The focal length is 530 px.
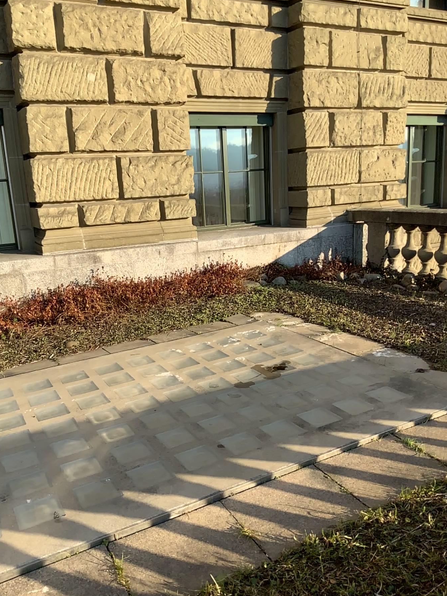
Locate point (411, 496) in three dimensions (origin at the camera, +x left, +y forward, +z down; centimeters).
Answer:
(-76, 217, 81)

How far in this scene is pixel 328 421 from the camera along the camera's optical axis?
9.27 feet

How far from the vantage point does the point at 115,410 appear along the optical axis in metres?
3.09

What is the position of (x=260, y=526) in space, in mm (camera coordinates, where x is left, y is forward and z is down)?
(-145, 2071, 890)

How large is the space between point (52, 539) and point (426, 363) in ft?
8.33

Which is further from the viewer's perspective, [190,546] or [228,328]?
[228,328]

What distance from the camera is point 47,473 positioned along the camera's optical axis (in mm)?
2466

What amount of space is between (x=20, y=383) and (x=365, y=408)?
2.28 metres

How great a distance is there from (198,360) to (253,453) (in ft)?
4.31

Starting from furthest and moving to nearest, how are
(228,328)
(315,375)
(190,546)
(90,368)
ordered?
(228,328), (90,368), (315,375), (190,546)

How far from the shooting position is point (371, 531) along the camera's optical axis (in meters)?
1.98

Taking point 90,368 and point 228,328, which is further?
point 228,328

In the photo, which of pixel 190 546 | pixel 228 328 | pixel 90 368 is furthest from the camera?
pixel 228 328

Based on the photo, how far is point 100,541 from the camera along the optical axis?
201 centimetres

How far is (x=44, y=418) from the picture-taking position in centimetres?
306

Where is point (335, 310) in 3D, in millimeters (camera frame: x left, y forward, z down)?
(-1015, 4805, 116)

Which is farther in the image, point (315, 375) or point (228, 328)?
point (228, 328)

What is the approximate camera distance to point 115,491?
230cm

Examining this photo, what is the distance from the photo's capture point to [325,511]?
6.99 ft

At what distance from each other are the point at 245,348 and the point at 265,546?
2.09 meters

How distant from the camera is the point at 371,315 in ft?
15.1

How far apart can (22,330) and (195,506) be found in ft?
10.1

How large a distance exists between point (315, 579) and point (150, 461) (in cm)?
101
